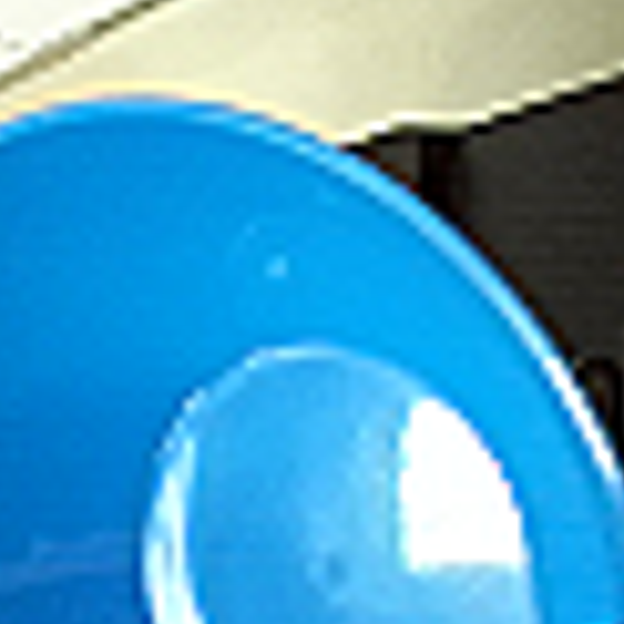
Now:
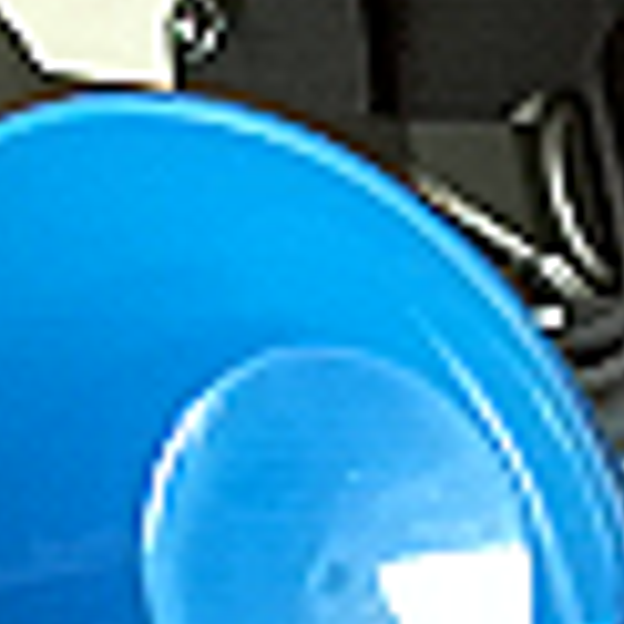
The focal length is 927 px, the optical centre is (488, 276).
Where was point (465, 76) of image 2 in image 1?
hidden
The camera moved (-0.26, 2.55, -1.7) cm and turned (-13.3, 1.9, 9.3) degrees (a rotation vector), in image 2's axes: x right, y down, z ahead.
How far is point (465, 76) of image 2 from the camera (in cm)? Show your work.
Same point in image 1: hidden, so can't triangulate
Depth ≈ 66.9 cm
